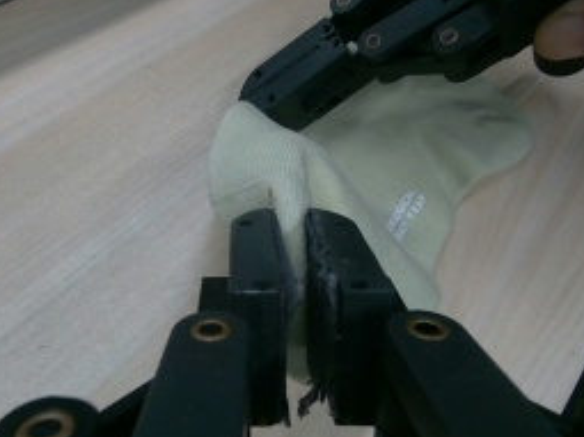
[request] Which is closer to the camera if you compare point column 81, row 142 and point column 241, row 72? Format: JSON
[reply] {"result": "point column 81, row 142"}
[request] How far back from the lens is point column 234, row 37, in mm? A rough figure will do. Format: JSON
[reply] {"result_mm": 208}
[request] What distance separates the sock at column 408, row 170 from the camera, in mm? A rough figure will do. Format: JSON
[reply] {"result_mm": 195}
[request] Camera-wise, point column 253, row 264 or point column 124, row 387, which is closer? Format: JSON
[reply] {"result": "point column 253, row 264"}
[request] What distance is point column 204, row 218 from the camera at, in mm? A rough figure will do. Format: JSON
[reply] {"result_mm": 166}
